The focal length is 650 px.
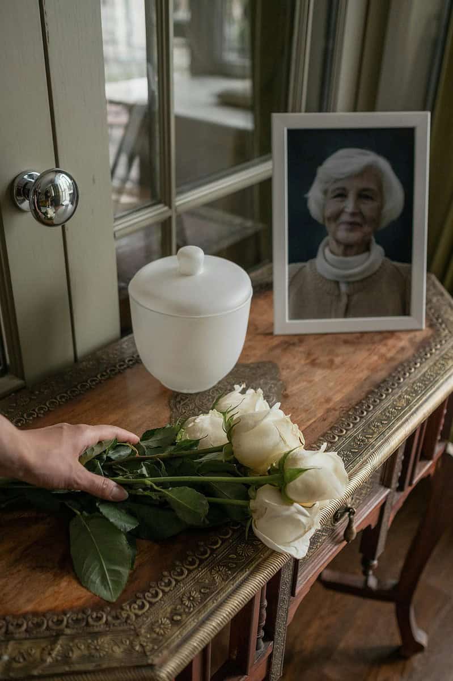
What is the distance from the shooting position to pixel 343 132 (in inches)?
40.8

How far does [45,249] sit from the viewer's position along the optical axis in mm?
867

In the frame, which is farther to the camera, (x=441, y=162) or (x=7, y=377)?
(x=441, y=162)

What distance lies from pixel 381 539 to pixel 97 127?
86 centimetres

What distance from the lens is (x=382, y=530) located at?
1174 mm

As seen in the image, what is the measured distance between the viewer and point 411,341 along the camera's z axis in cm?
108

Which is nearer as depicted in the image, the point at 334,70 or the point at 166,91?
the point at 166,91

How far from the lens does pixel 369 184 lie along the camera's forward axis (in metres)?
1.05

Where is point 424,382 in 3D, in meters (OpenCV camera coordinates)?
(0.30, 0.06, 0.98)

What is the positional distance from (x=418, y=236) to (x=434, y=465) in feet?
1.46

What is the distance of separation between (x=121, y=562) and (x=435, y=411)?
686 mm

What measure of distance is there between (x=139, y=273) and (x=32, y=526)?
14.0 inches

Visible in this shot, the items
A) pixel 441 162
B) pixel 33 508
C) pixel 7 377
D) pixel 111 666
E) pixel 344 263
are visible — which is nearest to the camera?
pixel 111 666

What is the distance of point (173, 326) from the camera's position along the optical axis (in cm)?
84

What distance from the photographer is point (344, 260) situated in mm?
1077

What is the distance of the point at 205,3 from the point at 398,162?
0.40 meters

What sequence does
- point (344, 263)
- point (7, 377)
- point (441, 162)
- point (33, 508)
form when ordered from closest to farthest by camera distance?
point (33, 508)
point (7, 377)
point (344, 263)
point (441, 162)

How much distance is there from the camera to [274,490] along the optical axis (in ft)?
2.12

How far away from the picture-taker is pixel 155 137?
104 cm

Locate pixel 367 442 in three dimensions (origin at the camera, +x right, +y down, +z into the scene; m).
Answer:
(0.18, 0.13, 0.85)

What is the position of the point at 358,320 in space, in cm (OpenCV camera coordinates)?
(22, -3, 109)

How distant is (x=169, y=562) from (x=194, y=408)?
266 millimetres

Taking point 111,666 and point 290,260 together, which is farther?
point 290,260
